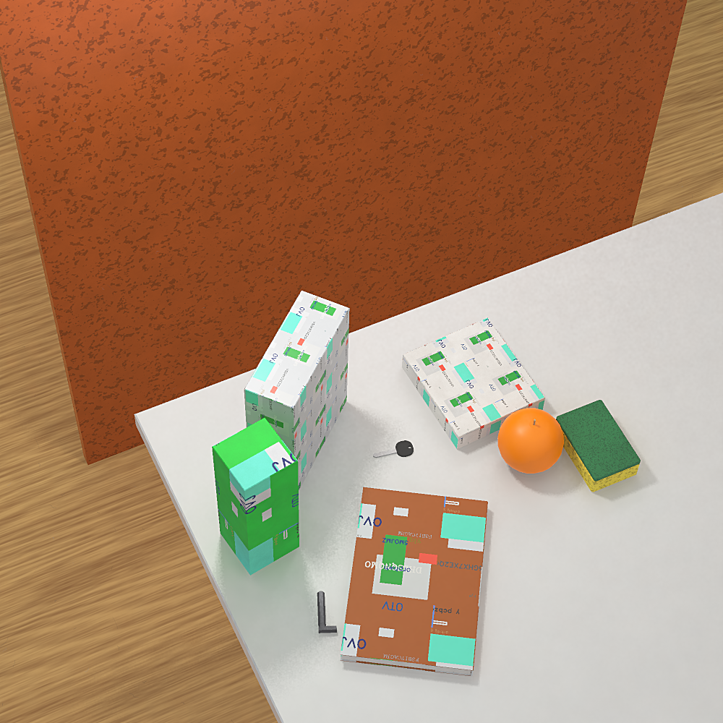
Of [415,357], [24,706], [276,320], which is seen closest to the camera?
[415,357]

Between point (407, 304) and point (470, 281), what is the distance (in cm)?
12.2

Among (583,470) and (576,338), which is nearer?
(583,470)

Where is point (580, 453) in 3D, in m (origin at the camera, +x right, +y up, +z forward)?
(0.271, -0.114, 2.076)

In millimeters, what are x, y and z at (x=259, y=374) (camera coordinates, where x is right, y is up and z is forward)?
(-117, -15, 1928)

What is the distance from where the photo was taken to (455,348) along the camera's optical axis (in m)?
2.166

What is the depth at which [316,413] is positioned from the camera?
2.015 meters

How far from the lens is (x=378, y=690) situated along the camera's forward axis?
1.927 meters

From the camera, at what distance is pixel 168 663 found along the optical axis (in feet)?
8.588

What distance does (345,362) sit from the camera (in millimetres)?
2065

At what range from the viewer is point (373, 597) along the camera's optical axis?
6.479 feet

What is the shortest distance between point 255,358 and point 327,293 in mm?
169

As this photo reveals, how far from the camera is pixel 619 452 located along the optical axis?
2078 millimetres

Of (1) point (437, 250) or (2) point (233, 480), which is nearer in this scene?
(2) point (233, 480)

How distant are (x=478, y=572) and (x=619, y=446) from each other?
0.817 feet

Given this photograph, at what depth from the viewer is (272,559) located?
6.600ft

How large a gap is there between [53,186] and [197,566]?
0.747m
